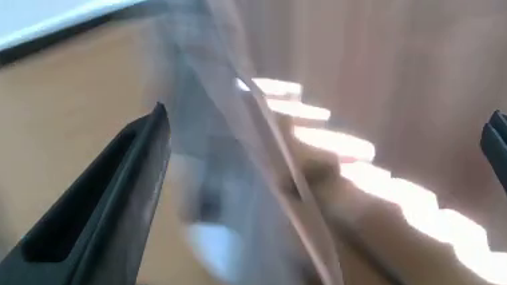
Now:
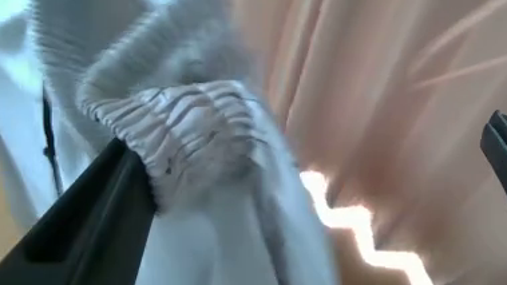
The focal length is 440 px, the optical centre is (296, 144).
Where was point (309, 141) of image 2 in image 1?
[401, 151]
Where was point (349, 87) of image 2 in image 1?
[431, 92]
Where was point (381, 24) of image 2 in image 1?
[452, 24]
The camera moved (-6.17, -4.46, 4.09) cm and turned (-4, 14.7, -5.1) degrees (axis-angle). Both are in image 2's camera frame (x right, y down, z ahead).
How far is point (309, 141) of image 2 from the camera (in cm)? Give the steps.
Match in image 1: (401, 151)
Lens distortion: small
Corrected for the turn = (401, 151) rotated by (4, -14.7, 5.1) degrees = (287, 124)
Shift in x = 287 - 309 = -22 px
Pixels from centre = 287 - 296 = -9 px
Depth = (focal length · move right - pixels from centre · move ahead) / shift = (440 · (-6.17) - (-9) · 4.09) / (-22) = (-2714.8 - (-36.81)) / (-22) = -2677.99 / (-22) = 121.7 cm
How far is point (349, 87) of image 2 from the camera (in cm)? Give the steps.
Match in image 1: (431, 92)
Lens distortion: small
Corrected for the turn = (431, 92) rotated by (4, -14.7, 5.1) degrees = (320, 70)
Shift in x = 320 - 349 = -29 px
Pixels from centre = 320 - 296 = 24 px
Depth = (focal length · move right - pixels from centre · move ahead) / shift = (440 · (-6.17) - 24 · 4.09) / (-29) = (-2714.8 - 98.16) / (-29) = -2812.96 / (-29) = 97.0 cm
